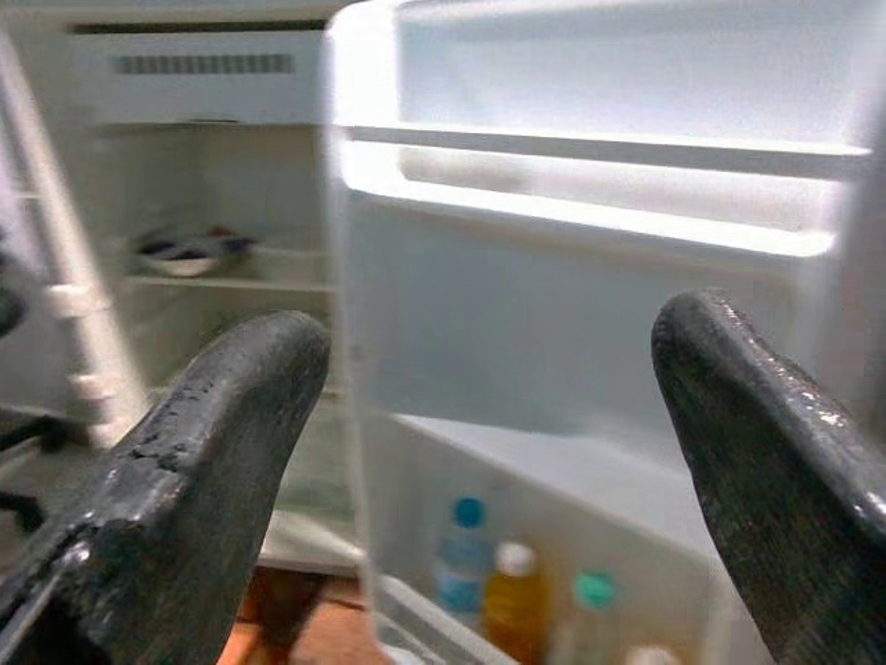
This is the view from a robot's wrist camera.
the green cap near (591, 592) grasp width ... 0.033 m
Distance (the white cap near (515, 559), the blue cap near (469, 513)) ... 0.062 m
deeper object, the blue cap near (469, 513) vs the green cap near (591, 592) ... The blue cap
